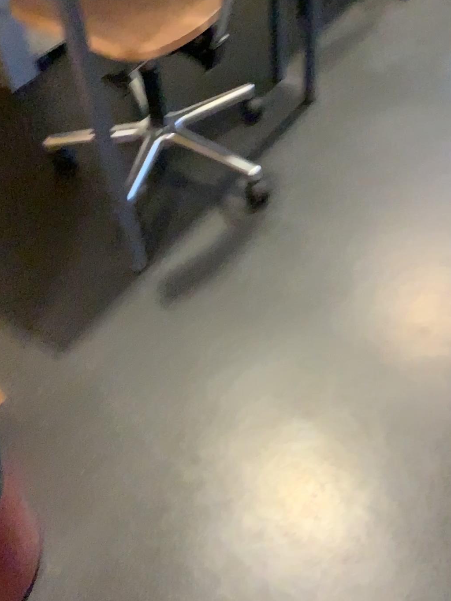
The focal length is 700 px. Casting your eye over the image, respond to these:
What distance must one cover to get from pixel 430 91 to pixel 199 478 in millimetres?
1329

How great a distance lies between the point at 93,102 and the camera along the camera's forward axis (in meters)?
2.07

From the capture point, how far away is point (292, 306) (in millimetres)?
1558

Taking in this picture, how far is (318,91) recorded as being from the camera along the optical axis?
2052 millimetres

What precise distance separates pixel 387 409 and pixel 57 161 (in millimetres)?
1139

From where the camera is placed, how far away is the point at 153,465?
135cm

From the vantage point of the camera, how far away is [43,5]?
1940mm

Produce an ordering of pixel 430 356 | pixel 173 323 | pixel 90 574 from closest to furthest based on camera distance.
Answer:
pixel 90 574
pixel 430 356
pixel 173 323

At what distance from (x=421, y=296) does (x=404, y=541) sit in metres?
0.55

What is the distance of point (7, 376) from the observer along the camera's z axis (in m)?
1.51

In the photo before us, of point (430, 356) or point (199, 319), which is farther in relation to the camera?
point (199, 319)

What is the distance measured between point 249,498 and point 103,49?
36.3 inches

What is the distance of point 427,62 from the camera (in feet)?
6.89

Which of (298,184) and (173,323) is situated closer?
(173,323)

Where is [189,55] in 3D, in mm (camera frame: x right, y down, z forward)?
(-108, -733, 2082)

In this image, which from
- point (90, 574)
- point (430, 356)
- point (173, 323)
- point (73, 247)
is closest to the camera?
point (90, 574)

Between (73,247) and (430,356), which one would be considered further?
(73,247)

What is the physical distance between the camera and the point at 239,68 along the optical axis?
2141 millimetres

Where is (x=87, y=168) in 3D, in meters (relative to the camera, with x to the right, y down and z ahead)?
(-0.38, -0.36, 1.92)

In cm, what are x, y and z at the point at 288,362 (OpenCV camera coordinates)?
(13, 13, 147)

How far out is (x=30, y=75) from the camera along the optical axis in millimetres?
2136

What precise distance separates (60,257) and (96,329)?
252 mm

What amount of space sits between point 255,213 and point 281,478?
0.70 metres
